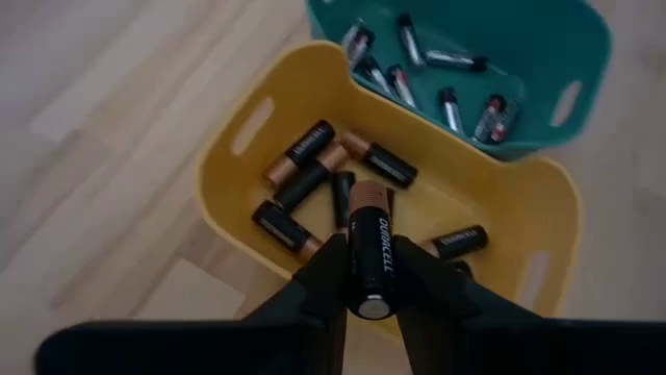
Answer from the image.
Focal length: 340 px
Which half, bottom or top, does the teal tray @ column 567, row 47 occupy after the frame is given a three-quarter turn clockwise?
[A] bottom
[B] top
[B]
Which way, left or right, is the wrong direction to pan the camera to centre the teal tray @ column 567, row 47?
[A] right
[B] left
[B]
